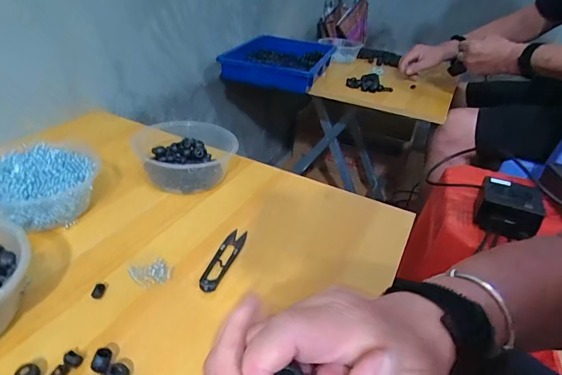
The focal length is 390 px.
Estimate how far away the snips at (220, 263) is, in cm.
41.2
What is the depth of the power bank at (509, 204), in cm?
55.0
